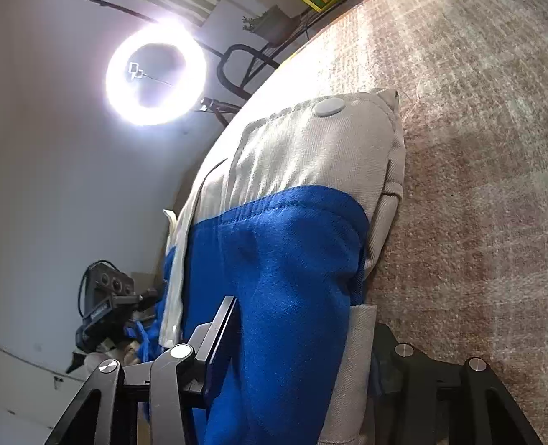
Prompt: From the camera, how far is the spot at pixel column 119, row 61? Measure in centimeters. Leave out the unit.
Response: 48.9

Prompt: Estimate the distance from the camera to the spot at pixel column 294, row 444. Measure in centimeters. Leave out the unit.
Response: 6.7

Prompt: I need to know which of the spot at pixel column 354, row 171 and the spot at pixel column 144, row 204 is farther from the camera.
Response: spot at pixel column 144, row 204

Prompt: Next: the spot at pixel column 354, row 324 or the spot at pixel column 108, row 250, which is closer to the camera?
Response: spot at pixel column 354, row 324

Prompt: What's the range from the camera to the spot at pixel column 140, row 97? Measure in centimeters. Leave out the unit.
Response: 56.8

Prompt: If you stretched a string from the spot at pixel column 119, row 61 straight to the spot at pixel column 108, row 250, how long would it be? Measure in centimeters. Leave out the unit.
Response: 219.1

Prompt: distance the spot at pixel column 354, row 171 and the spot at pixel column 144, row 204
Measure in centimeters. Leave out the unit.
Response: 264.3

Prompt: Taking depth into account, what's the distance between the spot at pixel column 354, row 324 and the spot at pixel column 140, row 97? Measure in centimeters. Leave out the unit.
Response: 72.9

